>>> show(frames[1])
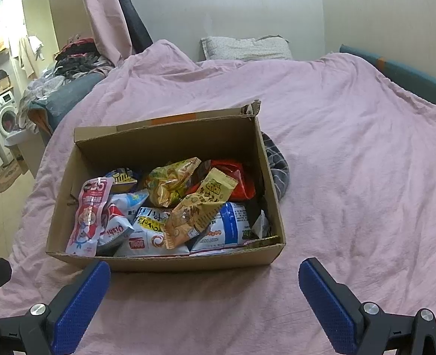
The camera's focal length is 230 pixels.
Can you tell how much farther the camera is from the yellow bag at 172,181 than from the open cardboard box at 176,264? 67 millimeters
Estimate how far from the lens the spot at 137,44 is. 1105 millimeters
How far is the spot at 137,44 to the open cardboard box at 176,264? 1287 millimeters
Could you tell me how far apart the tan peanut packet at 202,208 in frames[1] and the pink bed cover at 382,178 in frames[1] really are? 367 millimeters
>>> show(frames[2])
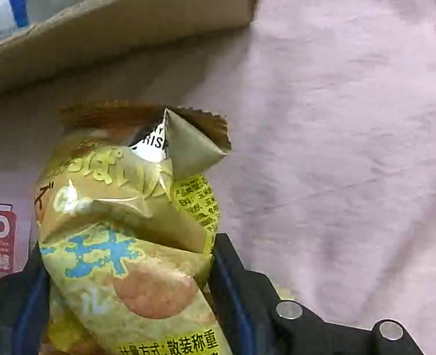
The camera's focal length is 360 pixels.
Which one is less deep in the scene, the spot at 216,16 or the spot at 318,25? the spot at 216,16
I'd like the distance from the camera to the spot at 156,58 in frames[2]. 151 millimeters
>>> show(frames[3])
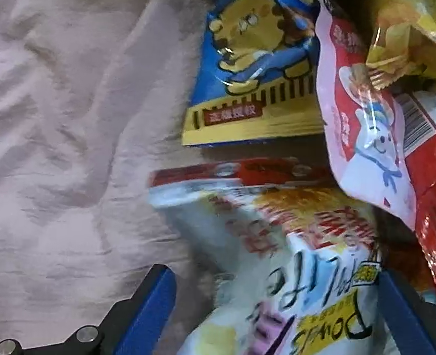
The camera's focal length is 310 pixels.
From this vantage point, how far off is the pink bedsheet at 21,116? 131 millimeters
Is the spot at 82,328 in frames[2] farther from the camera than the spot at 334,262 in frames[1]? no
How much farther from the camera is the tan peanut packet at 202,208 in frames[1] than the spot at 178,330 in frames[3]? 135 millimeters
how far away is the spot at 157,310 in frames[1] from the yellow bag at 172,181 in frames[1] 166 millimeters
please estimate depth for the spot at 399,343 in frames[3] 74 millimeters
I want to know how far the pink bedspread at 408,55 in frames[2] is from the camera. 133 millimeters
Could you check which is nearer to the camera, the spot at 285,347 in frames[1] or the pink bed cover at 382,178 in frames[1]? the spot at 285,347 in frames[1]
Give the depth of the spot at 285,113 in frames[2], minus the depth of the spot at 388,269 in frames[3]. 47 millimeters
